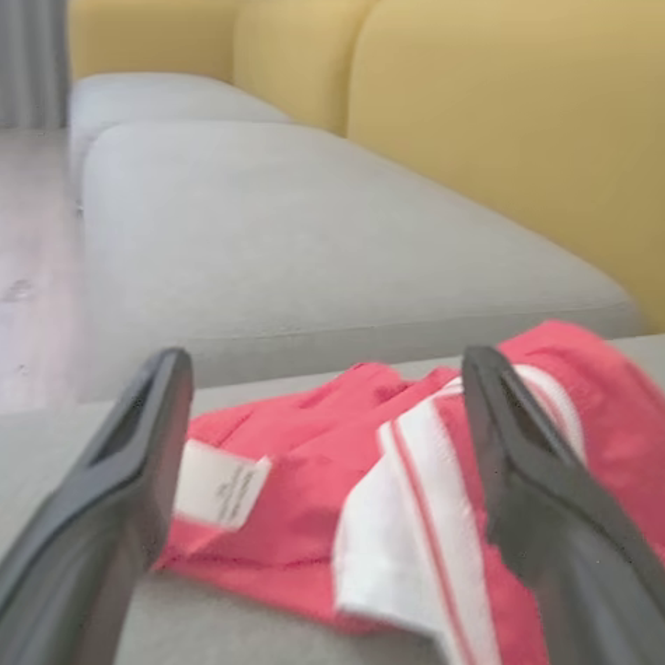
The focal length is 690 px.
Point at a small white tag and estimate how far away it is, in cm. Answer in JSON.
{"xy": [219, 478], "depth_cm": 24.5}
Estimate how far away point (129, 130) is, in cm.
137.1
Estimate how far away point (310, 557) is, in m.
0.266
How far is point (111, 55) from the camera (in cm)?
258.4
